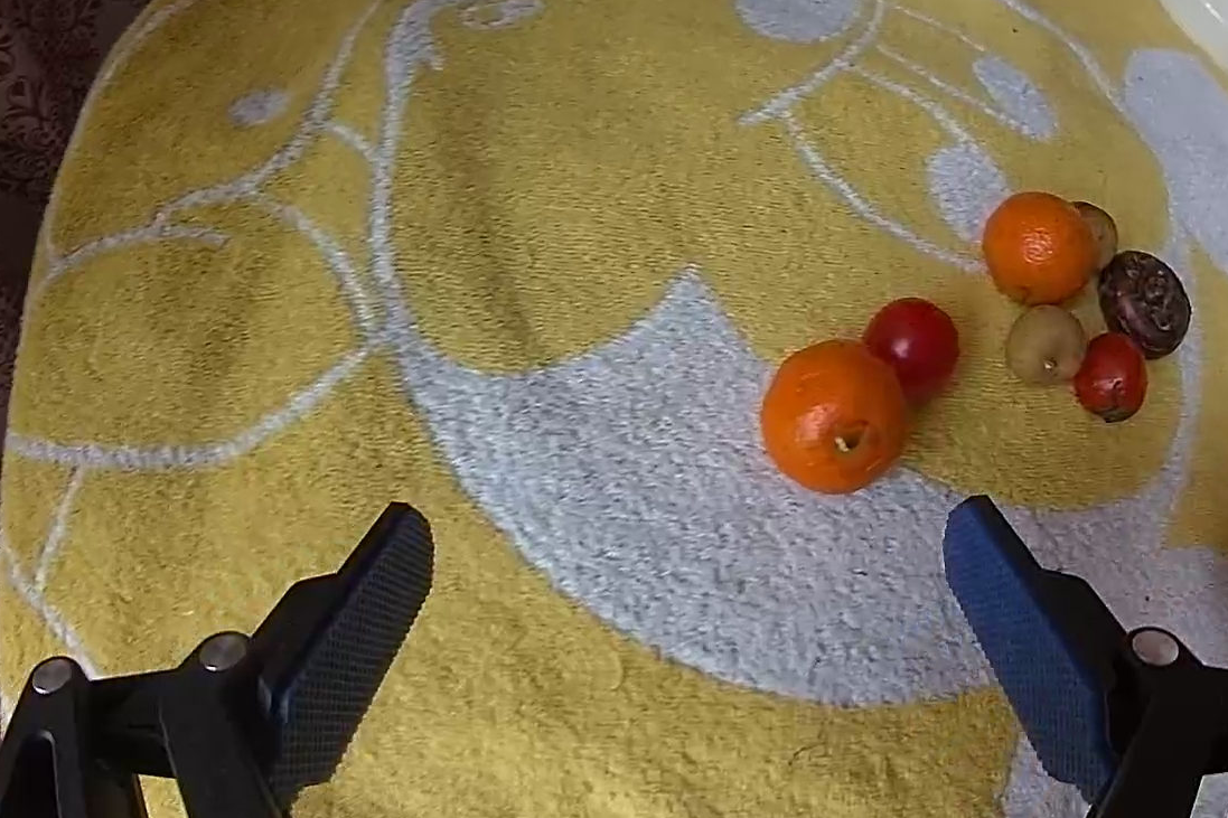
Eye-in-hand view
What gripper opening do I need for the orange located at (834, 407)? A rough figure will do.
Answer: 4 cm
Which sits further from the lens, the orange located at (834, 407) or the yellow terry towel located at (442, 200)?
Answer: the yellow terry towel
